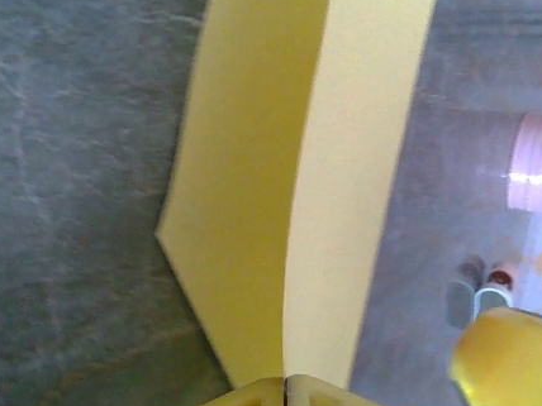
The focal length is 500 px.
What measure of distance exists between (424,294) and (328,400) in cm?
21.2

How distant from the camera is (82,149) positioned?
86 millimetres

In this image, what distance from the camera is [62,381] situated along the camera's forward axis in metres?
0.090

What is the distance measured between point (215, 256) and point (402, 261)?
0.490ft

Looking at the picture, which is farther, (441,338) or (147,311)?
(441,338)

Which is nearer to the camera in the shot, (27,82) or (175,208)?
(27,82)

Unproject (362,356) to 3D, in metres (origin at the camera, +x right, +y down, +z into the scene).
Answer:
(0.040, 0.067, 0.213)

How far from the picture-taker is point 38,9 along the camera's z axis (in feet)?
0.248

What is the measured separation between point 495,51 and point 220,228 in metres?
0.277

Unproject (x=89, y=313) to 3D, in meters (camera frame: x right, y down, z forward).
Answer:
(-0.033, 0.020, 0.092)

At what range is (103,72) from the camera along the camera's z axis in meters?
0.086

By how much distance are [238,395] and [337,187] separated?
82 millimetres

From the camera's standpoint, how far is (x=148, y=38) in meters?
0.093

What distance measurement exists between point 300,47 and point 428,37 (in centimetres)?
12.2

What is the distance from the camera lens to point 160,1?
0.306ft

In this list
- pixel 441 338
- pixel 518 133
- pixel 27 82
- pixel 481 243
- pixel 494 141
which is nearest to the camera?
pixel 27 82

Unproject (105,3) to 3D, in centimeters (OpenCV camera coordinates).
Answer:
(-2.7, -3.3, 8.4)

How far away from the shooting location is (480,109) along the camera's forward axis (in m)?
0.305

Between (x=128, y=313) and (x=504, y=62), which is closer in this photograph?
(x=128, y=313)

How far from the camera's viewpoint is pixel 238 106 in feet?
0.339

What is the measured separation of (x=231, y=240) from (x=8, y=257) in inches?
1.65

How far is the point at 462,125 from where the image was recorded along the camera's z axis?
0.278 m

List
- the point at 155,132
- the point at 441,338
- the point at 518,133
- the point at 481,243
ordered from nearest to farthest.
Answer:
1. the point at 155,132
2. the point at 441,338
3. the point at 481,243
4. the point at 518,133
